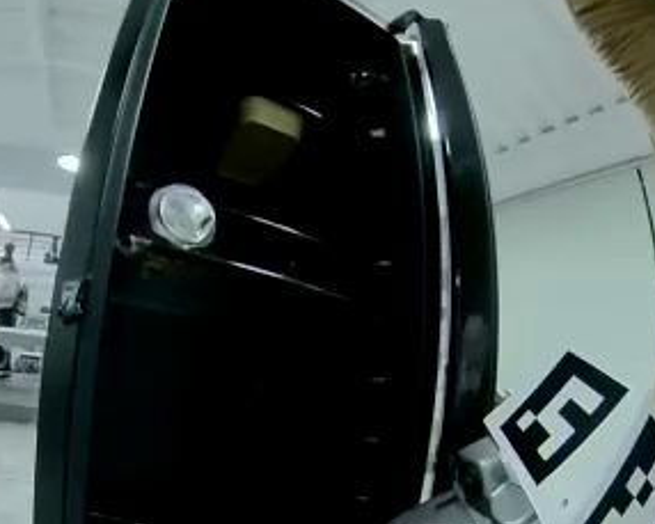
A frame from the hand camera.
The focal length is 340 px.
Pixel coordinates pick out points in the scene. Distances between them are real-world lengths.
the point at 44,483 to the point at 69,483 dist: 2.2 cm
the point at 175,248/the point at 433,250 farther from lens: the point at 433,250
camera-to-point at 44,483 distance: 13.7 cm
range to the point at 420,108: 51.6 cm
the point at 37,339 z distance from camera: 212.0 cm
